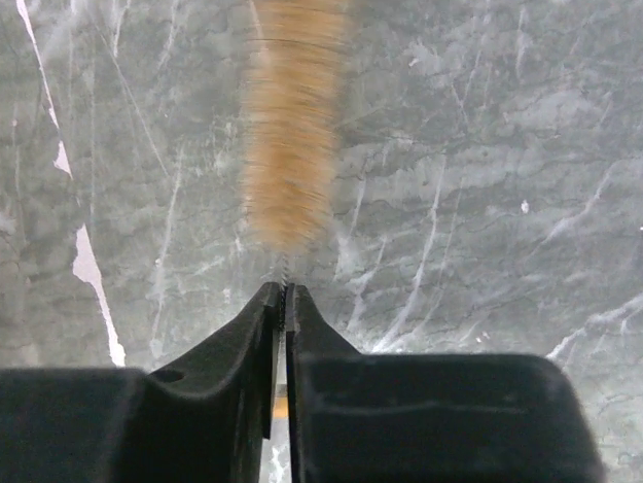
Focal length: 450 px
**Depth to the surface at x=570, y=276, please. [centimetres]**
14.2 centimetres

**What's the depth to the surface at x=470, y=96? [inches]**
5.1 inches

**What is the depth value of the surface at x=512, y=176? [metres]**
0.136 metres

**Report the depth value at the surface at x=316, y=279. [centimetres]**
15.0 centimetres

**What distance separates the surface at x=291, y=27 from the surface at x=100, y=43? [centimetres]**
6.1 centimetres

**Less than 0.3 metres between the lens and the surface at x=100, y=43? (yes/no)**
Yes

